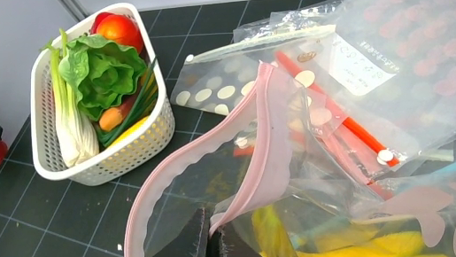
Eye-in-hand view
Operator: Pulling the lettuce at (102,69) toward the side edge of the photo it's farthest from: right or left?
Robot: Right
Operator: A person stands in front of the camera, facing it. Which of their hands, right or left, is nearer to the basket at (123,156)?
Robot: Right
